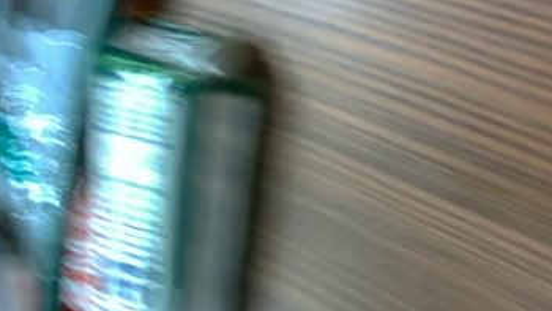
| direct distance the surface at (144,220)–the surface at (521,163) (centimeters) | 9.6 |
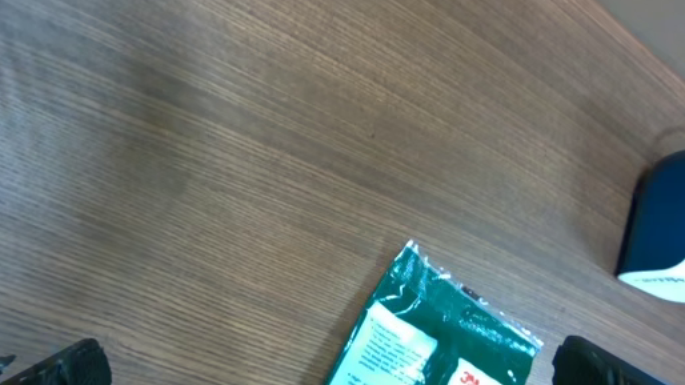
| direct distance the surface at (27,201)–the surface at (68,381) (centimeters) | 17.1 |
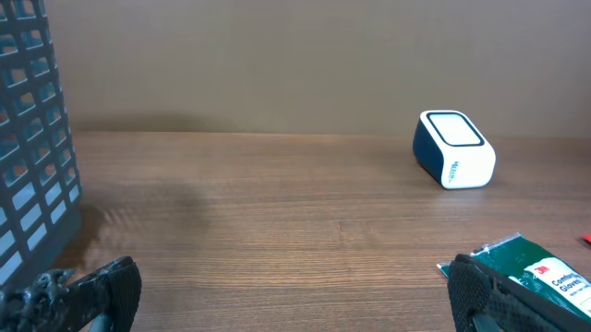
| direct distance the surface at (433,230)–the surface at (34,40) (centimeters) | 46.3 |
